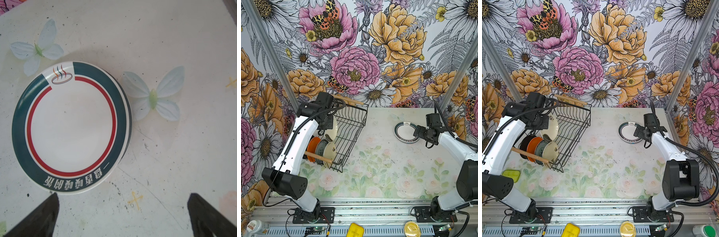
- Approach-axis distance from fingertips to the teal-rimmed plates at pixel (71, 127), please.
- Close to 12.2 centimetres.
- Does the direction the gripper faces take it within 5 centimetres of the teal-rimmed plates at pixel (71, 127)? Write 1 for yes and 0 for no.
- 0
